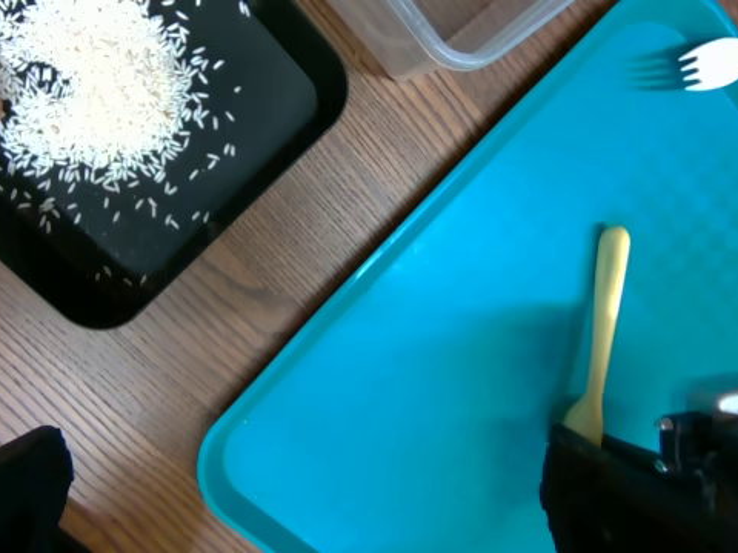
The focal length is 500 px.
[request] For the black tray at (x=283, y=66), what's the left/right correction for the gripper (millimetres)?
[reply] 13 mm left.
[request] For the pale fork, what's the left/right correction for the gripper (millimetres)?
[reply] 231 mm right.
[request] What's the depth to the pale fork (millimetres)?
[reply] Roughly 271 mm.
